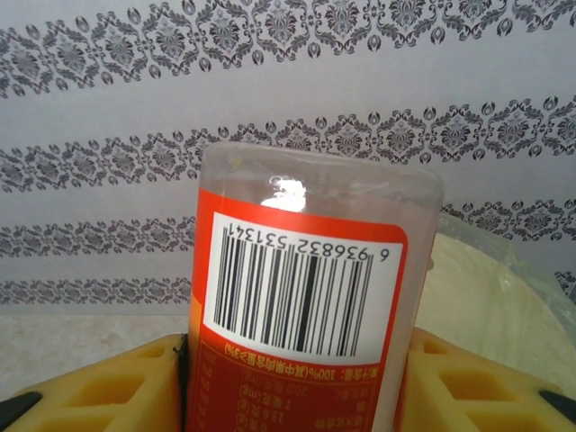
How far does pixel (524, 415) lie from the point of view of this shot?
5.7 centimetres.
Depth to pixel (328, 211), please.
6.2 centimetres.
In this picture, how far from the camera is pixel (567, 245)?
47.9 centimetres.
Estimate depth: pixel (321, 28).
35.0 centimetres.
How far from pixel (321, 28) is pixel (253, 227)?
34.6 centimetres.
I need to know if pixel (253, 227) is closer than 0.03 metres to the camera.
Nope.
